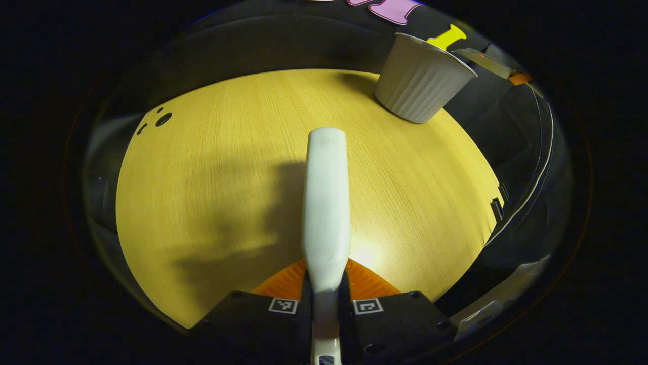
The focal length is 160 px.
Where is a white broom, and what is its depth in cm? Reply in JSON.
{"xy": [326, 203], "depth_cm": 11.2}
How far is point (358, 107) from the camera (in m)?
0.30
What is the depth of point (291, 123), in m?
0.26
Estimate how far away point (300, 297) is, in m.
0.08
